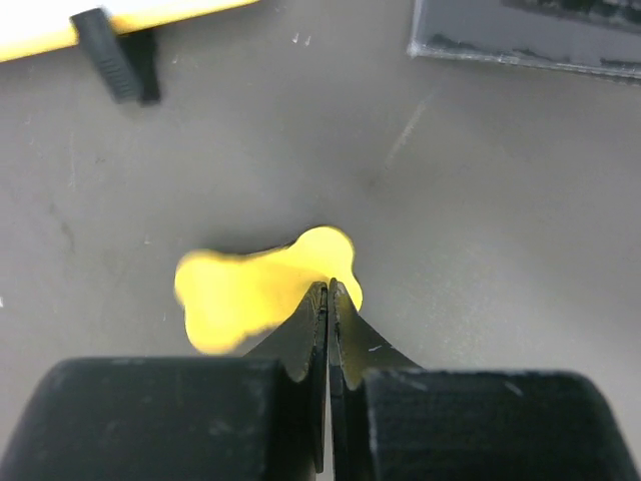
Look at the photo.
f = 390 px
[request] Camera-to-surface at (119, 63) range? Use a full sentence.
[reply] The camera is separated from the surface at (119, 63) by 14.1 centimeters.
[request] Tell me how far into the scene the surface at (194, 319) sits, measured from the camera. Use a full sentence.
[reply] The distance from the camera to the surface at (194, 319) is 15.7 centimeters.
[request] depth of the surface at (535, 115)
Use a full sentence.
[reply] The surface at (535, 115) is at a depth of 16.0 centimeters.
